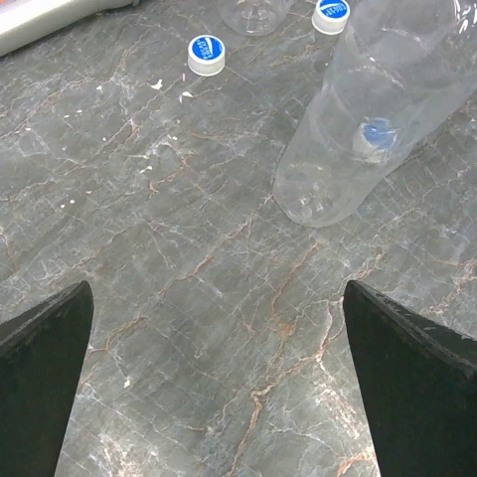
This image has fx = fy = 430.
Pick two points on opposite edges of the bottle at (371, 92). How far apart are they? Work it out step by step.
Actual span ≈ 5.8 cm
Edge pixels: (327, 71), (439, 125)
Span in pixels = √((439 − 327)² + (125 − 71)²) = 124 px
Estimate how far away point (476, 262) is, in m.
0.31
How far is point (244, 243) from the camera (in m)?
0.30
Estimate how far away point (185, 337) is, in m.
0.28
